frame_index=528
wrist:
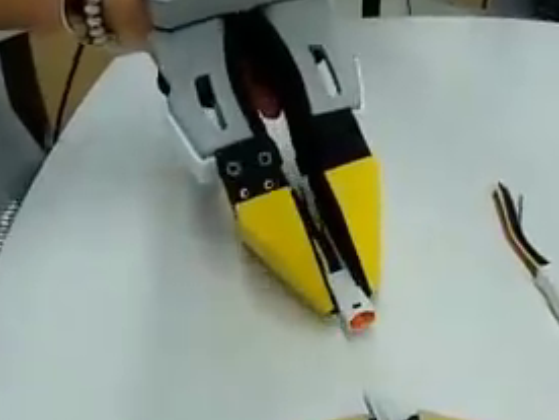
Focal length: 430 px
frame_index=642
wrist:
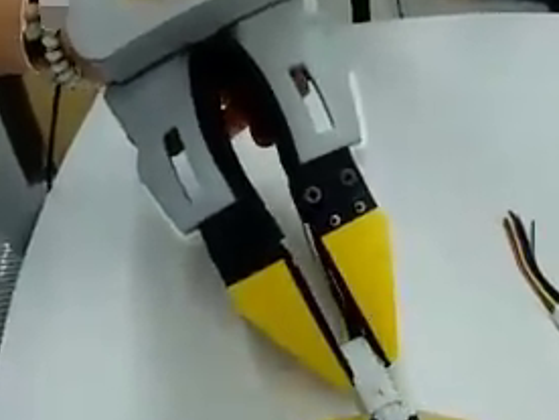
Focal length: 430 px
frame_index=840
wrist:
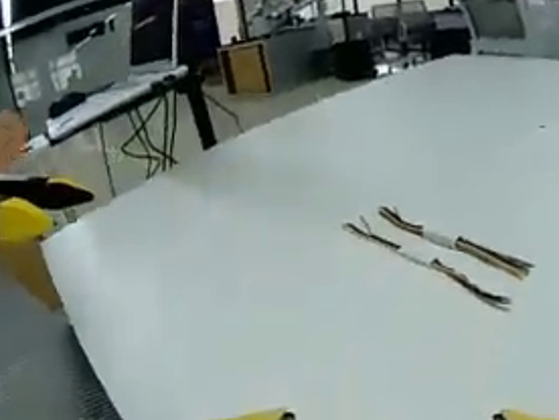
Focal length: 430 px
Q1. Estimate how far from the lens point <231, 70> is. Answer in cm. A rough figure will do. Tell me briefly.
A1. In camera coordinates, point <231, 70> has a depth of 520 centimeters.

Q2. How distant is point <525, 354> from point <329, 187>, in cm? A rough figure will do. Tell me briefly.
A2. From point <329, 187> to point <525, 354> it is 31 centimeters.

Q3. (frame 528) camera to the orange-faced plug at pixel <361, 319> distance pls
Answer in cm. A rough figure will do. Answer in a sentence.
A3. Looking through the camera, the orange-faced plug at pixel <361, 319> is about 15 centimeters away.

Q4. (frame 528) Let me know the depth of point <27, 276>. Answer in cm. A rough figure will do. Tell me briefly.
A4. Along the camera's viewing axis, point <27, 276> is 20 centimeters out.

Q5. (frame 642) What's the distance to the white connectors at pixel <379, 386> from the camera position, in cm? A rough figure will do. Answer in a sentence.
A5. In camera coordinates, the white connectors at pixel <379, 386> have a depth of 12 centimeters.

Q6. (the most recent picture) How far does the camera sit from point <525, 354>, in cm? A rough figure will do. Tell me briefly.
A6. Looking through the camera, point <525, 354> is about 21 centimeters away.

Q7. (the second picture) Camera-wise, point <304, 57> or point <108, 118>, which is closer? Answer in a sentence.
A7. Point <304, 57> and point <108, 118> differ in depth, and the closer of them is point <304, 57>.

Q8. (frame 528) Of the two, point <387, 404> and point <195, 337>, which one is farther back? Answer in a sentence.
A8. In terms of distance to the camera, between point <387, 404> and point <195, 337> the larger belongs to point <195, 337>.

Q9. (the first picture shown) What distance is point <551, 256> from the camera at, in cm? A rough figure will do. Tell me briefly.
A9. From the lens, point <551, 256> is about 16 centimeters away.

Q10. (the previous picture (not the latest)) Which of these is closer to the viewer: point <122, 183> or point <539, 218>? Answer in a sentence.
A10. Measured from the camera, the closer of point <122, 183> and point <539, 218> is point <539, 218>.

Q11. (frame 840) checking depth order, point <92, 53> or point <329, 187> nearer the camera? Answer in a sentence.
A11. Comparing how far point <92, 53> and point <329, 187> are from the camera, the nearer is point <329, 187>.

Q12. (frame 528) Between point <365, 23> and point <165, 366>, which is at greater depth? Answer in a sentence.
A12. Between point <365, 23> and point <165, 366>, the one lying at greater depth is point <365, 23>.

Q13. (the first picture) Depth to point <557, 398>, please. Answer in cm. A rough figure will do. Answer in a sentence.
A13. The estimated depth of point <557, 398> from the camera is 11 centimeters.

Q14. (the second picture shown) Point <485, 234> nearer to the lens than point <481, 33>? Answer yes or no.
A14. Yes.

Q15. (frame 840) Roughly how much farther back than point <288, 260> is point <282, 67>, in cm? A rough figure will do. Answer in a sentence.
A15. The camera's distance to point <282, 67> is greater than its distance to point <288, 260> by 446 centimeters.

